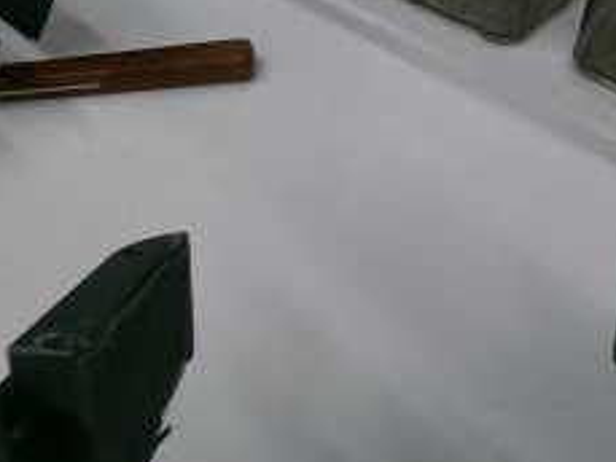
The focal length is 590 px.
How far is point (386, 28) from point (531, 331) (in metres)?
0.140

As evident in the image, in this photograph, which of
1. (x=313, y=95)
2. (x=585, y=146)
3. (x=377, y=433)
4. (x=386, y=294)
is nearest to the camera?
(x=377, y=433)

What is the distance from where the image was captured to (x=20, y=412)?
65 millimetres

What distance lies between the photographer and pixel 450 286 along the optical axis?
6.03 inches

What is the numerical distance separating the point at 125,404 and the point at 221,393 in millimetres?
72

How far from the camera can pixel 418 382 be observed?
13.7 centimetres

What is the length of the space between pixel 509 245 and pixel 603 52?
8.2 centimetres

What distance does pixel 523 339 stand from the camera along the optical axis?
0.461 ft

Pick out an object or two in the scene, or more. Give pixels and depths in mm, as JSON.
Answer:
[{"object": "fork", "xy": [125, 68], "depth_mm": 219}]

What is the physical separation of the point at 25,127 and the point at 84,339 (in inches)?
7.00

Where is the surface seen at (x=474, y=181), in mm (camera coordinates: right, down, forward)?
(51, -15, 175)

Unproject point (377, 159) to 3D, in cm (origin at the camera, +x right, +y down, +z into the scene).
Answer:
(2.2, -2.3, 18.5)

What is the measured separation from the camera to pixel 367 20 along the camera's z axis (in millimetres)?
235

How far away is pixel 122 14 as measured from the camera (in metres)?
0.261

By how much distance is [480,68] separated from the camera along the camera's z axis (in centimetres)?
20.8

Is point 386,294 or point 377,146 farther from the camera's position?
point 377,146

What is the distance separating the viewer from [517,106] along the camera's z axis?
0.193m

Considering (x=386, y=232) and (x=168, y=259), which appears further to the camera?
(x=386, y=232)
